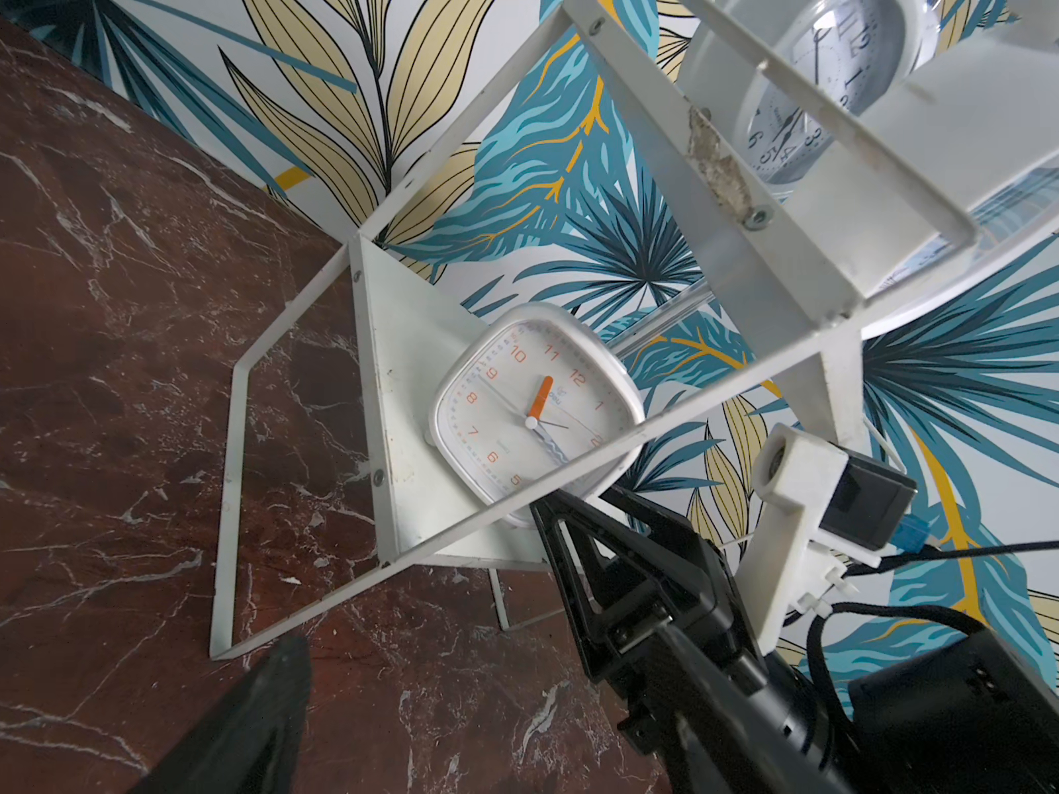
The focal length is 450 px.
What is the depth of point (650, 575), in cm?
19.2
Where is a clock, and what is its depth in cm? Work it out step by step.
Location: (539, 395)
Endpoints: (433, 444), (607, 349)
Span in the image = √((607 - 433)² + (444 - 349)²) = 198 px
True span ≈ 9.6 cm
Depth = focal length × true span / span in the image = 450 × 9.6 / 198 = 21.8 cm
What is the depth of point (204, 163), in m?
0.46
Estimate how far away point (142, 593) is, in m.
0.25
